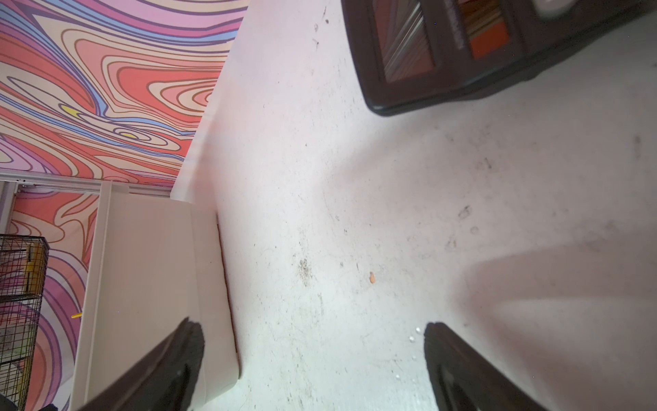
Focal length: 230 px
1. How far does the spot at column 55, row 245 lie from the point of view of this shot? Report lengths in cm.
Approximately 64.5 cm.
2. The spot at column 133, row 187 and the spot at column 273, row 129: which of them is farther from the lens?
The spot at column 133, row 187.
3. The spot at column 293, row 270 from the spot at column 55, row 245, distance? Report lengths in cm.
Approximately 83.7 cm.
